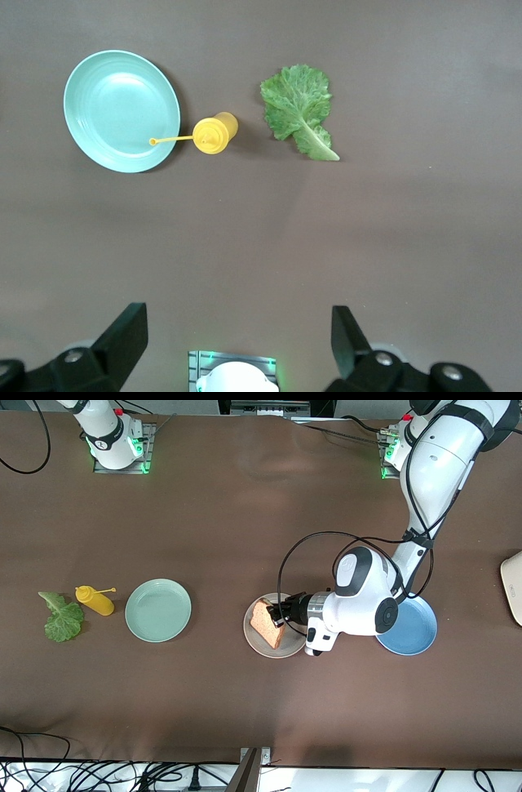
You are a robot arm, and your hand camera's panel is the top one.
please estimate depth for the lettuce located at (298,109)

51.3 centimeters.

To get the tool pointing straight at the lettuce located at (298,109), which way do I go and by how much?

7.1 centimeters right and 16.2 centimeters up.

